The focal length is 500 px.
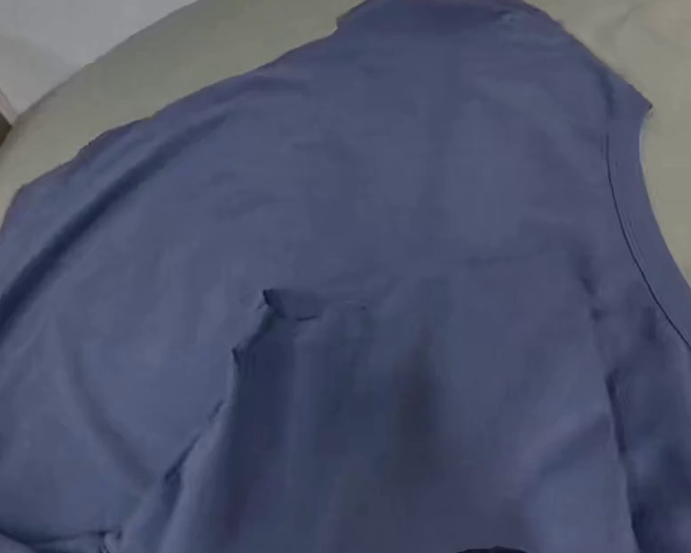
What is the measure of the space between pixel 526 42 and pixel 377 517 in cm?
34.2

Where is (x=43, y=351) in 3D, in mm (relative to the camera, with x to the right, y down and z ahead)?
(-206, 41, 307)

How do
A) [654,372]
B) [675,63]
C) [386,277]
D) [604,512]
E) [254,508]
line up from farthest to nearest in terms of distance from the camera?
[675,63] → [386,277] → [254,508] → [654,372] → [604,512]

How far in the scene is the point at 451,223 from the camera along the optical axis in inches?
10.02

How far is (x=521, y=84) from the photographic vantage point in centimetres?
30.8

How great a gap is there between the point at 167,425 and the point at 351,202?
6.18 inches

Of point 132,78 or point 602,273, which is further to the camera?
point 132,78

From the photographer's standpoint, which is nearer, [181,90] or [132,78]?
[181,90]

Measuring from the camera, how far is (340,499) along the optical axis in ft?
0.60

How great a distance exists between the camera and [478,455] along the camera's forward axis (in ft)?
0.56

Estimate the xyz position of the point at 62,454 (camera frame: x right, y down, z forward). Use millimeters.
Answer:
(-167, 91, 253)

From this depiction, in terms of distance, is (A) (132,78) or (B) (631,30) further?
(A) (132,78)

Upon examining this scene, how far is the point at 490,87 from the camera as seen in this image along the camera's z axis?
1.031 ft

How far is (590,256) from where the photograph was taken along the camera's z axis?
0.695 ft

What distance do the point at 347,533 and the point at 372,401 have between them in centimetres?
5.6

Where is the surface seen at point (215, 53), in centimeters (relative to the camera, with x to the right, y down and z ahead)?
(-17.8, -28.3, 61.0)

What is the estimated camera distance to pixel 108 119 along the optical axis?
24.64 inches

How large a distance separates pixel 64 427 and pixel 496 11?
44.1 cm

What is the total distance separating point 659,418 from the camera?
152 millimetres

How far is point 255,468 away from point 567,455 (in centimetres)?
12.9

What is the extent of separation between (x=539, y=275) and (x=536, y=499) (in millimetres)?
104

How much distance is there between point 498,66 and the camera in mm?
330

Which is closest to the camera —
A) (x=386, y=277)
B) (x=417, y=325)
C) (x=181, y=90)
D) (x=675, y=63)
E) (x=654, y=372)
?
(x=654, y=372)
